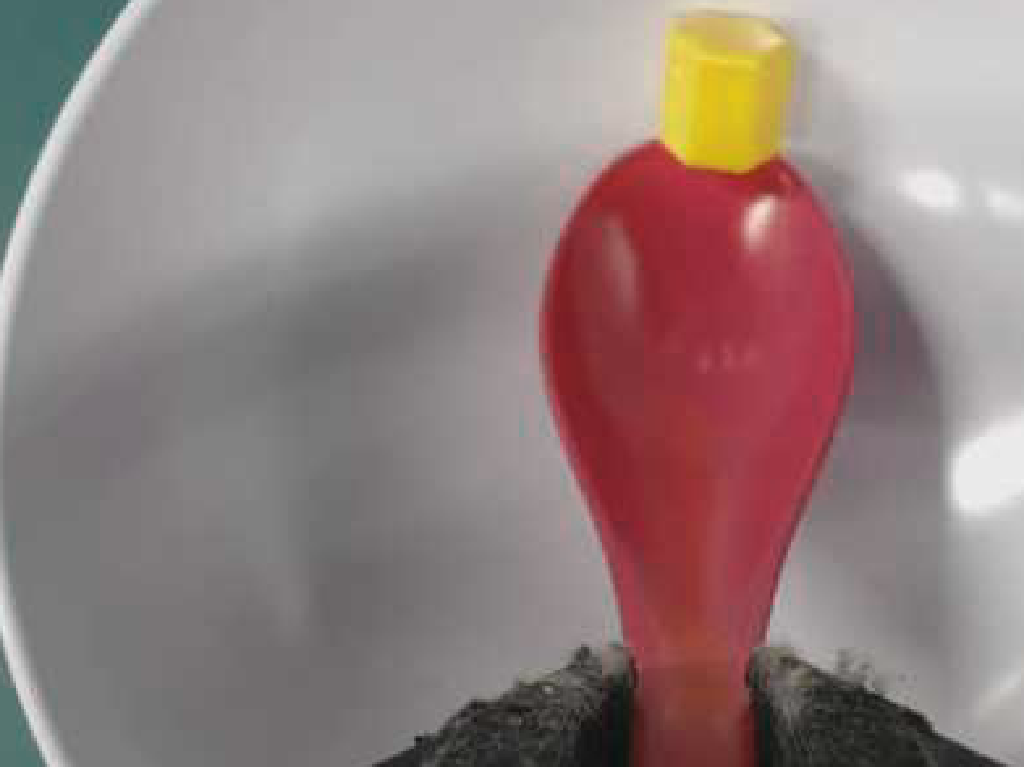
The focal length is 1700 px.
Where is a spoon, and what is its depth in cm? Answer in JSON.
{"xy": [697, 370], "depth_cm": 18.3}
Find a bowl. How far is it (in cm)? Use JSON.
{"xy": [286, 370], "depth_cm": 20.4}
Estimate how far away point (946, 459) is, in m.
0.217
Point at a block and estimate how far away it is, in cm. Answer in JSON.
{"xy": [724, 87], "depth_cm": 19.0}
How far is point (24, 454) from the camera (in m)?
0.180
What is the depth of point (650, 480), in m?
0.178
